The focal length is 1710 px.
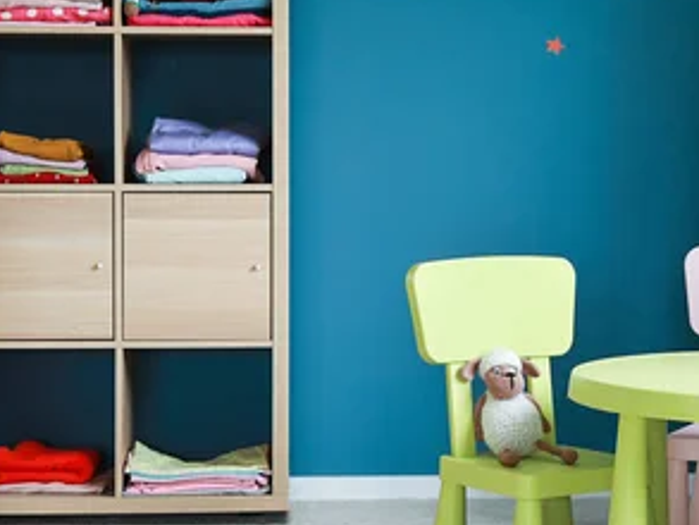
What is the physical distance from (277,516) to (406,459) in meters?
0.43

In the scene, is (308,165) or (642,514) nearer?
(642,514)

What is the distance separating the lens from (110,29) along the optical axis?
13.9ft

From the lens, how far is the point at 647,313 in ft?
15.1

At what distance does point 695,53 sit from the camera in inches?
180

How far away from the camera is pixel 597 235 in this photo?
15.1 ft

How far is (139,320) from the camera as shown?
430 cm

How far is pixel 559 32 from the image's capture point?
4.56 meters

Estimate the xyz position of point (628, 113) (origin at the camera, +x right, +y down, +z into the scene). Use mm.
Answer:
(753, -403, 4578)

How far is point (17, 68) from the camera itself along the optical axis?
180 inches

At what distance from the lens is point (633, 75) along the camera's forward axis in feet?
15.0

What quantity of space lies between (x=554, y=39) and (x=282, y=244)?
0.96 meters

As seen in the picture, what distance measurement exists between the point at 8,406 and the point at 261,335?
797 millimetres

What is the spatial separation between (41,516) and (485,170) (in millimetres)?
1464

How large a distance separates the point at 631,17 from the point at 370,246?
3.06 ft

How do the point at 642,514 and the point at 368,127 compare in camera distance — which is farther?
the point at 368,127

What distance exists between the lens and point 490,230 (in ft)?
15.1

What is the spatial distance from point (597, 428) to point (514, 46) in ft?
3.50

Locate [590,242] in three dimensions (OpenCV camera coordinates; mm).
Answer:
(651, -55, 4594)

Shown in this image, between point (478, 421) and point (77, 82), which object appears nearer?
point (478, 421)

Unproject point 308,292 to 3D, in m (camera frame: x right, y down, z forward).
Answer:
(-0.11, 0.08, 4.60)
